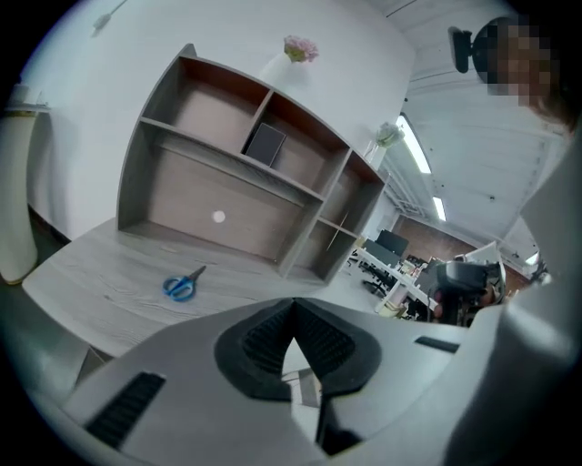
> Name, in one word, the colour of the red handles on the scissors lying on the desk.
Blue.
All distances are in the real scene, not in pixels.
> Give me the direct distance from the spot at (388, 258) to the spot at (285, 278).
2338 millimetres
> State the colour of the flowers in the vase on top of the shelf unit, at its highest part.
The flowers are pink.
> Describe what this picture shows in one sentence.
A wide-angle view past a dark gripper shows a wooden desk with scissors on it and a shelf unit holding a dark object, with flowers on top and an office area in the background.
